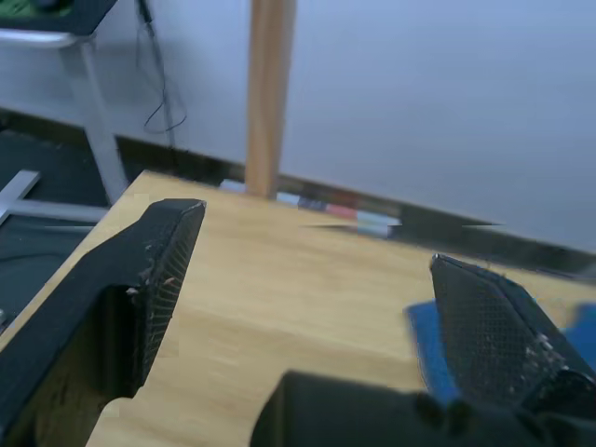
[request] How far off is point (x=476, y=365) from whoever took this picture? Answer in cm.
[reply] 7.9
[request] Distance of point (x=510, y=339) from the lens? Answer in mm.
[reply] 71
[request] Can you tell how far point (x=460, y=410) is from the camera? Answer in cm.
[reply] 5.8
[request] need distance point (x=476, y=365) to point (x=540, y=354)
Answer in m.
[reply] 0.017
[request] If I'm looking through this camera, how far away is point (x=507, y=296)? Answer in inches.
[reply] 3.0
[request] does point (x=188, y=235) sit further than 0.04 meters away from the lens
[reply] Yes.
